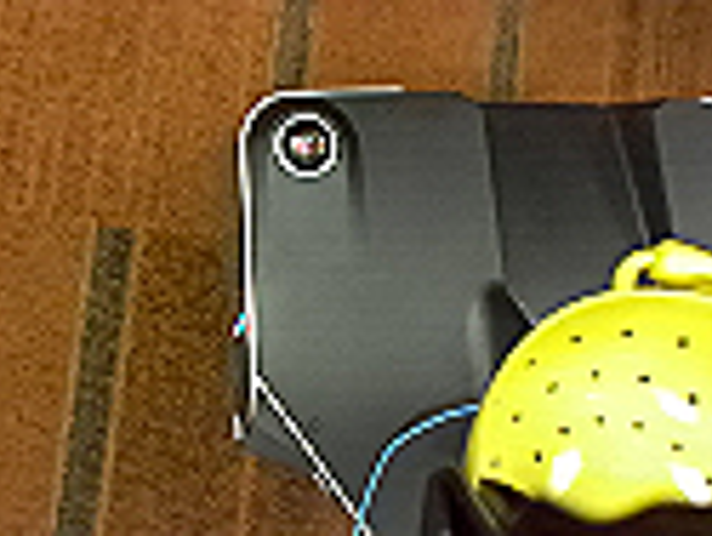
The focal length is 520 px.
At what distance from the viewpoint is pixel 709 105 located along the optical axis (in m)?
0.540

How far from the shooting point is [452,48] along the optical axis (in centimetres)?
78.0

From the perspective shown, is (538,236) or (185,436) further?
(185,436)

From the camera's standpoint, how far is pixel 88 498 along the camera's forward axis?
0.664 metres

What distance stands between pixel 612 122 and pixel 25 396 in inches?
30.26

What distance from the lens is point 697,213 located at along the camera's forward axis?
52.1 cm

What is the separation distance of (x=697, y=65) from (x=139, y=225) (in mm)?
941

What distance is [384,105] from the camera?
0.469 metres

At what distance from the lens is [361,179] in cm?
45.8

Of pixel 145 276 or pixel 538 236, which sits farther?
pixel 145 276

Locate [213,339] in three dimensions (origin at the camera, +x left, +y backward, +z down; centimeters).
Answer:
(18.9, -69.4, 9.5)

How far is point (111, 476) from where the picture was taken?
0.669 metres

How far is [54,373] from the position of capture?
661 mm

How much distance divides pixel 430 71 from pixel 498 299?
45.0 cm

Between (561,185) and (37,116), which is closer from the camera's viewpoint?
(561,185)

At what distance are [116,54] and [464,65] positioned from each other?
489 millimetres

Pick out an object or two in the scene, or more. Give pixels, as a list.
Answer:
- yellow bowl (663, 413)

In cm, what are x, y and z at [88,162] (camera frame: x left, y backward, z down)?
(34.4, -67.5, -13.6)
